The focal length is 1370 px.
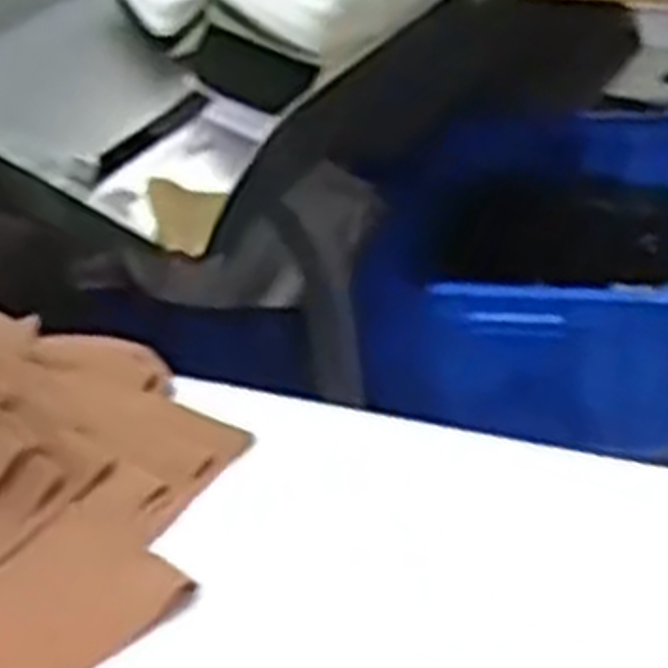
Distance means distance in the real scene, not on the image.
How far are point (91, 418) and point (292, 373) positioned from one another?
0.799m

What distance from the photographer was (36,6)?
1.273m

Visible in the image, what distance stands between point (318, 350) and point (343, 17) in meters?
0.362

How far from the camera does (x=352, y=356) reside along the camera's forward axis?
4.721 feet

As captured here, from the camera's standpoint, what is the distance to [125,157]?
45.28 inches

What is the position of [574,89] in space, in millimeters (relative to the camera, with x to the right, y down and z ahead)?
(357, -359, 2053)

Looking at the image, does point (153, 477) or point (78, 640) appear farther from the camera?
point (153, 477)

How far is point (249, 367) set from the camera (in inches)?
59.00

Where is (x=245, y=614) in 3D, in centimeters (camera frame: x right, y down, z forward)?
(-3.7, 11.7, 56.8)

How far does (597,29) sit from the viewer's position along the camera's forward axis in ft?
6.687

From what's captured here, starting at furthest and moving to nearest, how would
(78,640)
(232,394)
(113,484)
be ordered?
(232,394) → (113,484) → (78,640)

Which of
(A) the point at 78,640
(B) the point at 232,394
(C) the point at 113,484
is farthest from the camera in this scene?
(B) the point at 232,394

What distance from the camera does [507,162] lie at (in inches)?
61.54

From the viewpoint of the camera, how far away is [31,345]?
2.343 feet

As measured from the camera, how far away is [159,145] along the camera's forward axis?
3.890ft

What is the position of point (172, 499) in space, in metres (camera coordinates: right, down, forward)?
(-0.076, 0.078, 0.641)

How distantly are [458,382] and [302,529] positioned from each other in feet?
2.404

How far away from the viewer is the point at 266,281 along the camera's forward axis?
1.464m

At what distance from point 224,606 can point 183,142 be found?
0.695 m

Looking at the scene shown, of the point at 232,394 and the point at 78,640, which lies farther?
the point at 232,394

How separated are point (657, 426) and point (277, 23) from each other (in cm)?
52.5

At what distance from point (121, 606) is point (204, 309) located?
0.919 meters
